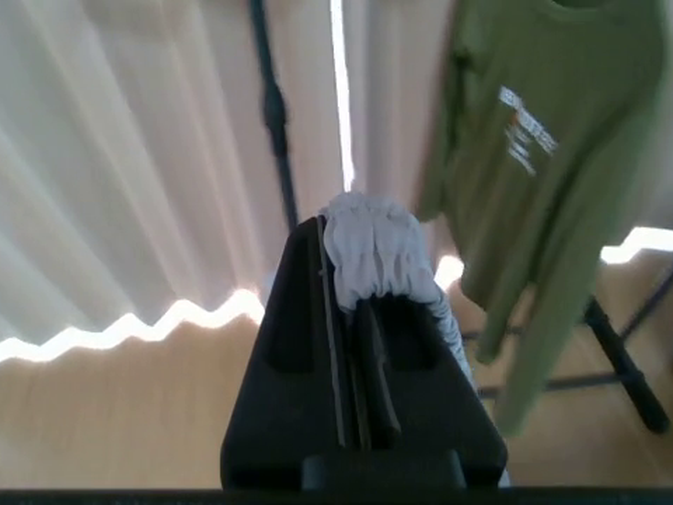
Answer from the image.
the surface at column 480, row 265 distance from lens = 75.8 centimetres.
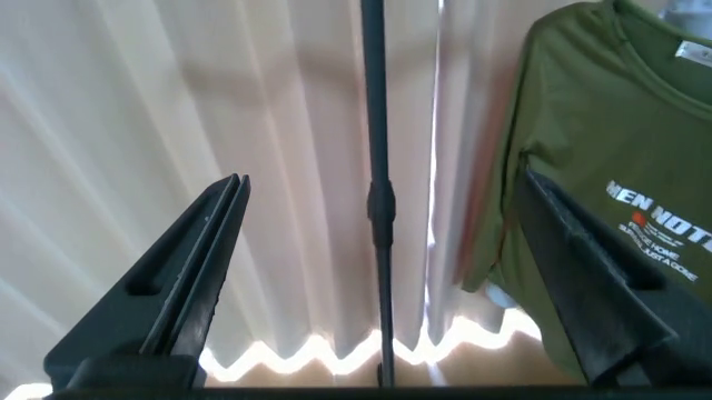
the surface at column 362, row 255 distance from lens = 75.1 centimetres.
